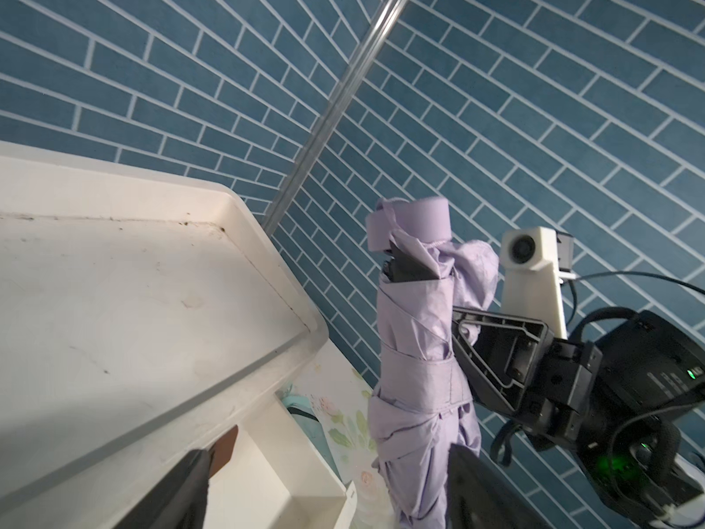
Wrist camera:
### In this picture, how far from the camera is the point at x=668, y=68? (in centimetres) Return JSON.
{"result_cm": 53.4}

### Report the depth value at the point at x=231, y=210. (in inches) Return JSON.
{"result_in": 12.1}

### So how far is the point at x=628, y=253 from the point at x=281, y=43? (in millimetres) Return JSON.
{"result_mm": 698}

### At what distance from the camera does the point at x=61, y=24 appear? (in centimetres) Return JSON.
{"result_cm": 32.7}

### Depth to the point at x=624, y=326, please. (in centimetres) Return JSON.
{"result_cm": 27.1}

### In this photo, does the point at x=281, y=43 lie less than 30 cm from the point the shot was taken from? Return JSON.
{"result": false}

